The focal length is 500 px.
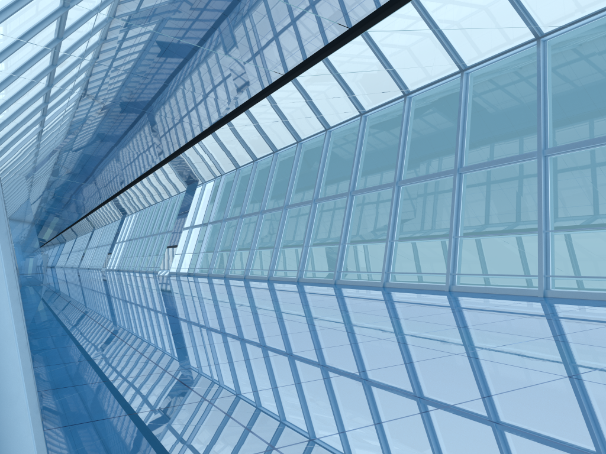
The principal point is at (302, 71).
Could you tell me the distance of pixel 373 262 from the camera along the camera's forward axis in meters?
40.5

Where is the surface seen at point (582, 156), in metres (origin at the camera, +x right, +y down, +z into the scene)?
(30.74, 9.45, 55.08)

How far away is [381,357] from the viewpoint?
12.9ft

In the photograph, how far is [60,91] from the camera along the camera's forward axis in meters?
10.5

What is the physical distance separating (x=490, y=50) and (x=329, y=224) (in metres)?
32.0

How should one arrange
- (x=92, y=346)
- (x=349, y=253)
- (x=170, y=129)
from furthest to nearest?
(x=349, y=253) > (x=170, y=129) > (x=92, y=346)

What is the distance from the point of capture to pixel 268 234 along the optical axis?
36.6m

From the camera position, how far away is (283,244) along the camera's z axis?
36.3m

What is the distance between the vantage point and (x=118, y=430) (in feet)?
8.34

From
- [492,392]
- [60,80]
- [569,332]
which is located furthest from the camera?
[60,80]

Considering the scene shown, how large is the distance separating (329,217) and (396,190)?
29.0 m

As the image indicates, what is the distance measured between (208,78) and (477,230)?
4645cm

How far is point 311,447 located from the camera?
220cm

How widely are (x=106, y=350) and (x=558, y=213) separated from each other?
57.0 metres

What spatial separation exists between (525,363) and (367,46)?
468 cm

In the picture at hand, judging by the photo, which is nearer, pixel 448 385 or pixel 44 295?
pixel 448 385

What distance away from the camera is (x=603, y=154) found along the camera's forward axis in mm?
55373

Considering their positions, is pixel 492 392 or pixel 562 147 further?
pixel 562 147

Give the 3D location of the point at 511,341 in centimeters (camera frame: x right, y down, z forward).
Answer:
(180, 234, 433)

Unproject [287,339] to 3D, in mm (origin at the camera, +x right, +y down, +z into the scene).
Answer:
(-150, 2660, 4968)

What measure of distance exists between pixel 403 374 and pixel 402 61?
611cm

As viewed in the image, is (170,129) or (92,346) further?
(170,129)

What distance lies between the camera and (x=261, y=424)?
99.6 inches
